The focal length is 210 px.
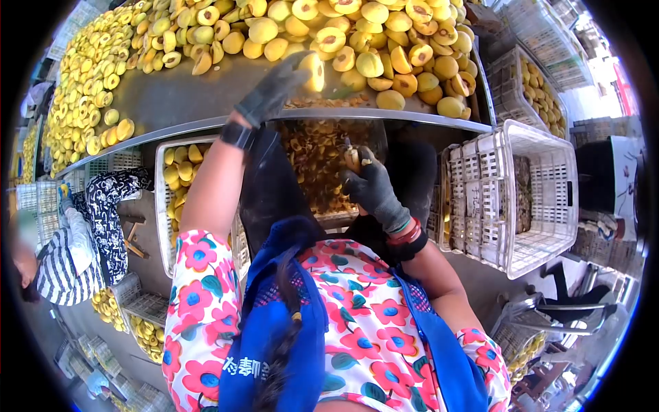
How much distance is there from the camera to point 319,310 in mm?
223

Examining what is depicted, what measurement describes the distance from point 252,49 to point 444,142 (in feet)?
2.90

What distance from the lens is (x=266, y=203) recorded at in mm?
401

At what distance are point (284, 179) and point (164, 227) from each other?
0.60 metres

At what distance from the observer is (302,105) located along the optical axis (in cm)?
45.8

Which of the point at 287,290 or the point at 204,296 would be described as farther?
the point at 287,290

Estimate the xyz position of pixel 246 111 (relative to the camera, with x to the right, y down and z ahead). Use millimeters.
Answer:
(-126, -141, 286)

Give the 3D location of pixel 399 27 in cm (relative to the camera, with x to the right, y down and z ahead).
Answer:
(16.9, -41.6, 35.2)

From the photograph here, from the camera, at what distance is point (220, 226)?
12.03 inches

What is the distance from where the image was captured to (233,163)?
300 millimetres

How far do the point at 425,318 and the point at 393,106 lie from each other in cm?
43.2

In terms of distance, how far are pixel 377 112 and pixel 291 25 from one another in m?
0.30

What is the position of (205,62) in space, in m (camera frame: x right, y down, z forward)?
(-0.333, -0.379, 0.404)

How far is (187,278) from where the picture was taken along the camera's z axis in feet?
0.64

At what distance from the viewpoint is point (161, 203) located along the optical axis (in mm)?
614

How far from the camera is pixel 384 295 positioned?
27.0cm

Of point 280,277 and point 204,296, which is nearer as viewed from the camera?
point 204,296

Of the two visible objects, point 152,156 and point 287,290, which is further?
point 152,156

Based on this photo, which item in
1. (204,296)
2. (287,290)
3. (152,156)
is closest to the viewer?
(204,296)

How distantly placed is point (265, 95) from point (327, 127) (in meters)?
0.45

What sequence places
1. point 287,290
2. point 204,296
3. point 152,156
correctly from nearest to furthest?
1. point 204,296
2. point 287,290
3. point 152,156

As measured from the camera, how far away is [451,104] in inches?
16.30

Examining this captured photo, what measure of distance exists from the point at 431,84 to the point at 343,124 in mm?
359
